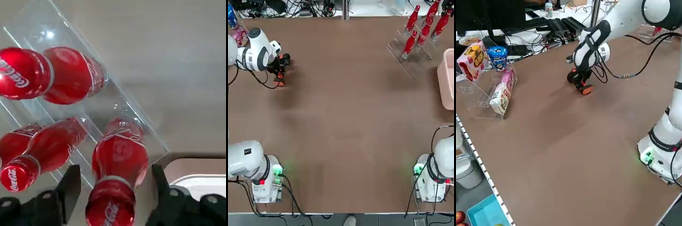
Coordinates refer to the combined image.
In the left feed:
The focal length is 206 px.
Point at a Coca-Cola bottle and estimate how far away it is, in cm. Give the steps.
Pixel: (115, 170)
Opposite edges: (95, 176), (142, 182)
Apparent size = √((142 − 95)² + (182 − 176)²) = 47 px
True size ≈ 3.5 cm
Distance = focal length × true size ÷ apparent size = 206 × 3.5 ÷ 47 = 15.3 cm
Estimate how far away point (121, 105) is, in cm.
43.9
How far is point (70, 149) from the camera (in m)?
0.259
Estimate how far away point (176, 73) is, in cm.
42.7
